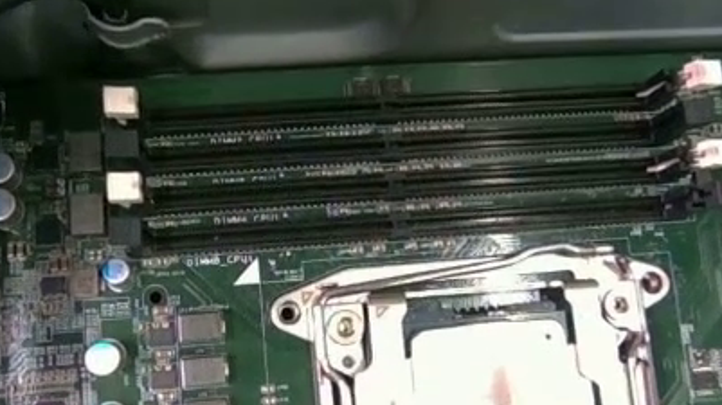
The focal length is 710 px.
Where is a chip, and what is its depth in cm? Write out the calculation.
Pixel: (202, 371)
Opposite edges: (180, 372), (227, 372)
Span in the image = 227 - 180 = 47 px
Real span ~ 1.1 cm
Distance = focal length * real span / span in the image = 710 * 1.1 / 47 = 16.6 cm
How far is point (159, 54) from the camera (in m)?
0.176
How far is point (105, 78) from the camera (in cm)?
18.0
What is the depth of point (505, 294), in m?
0.175
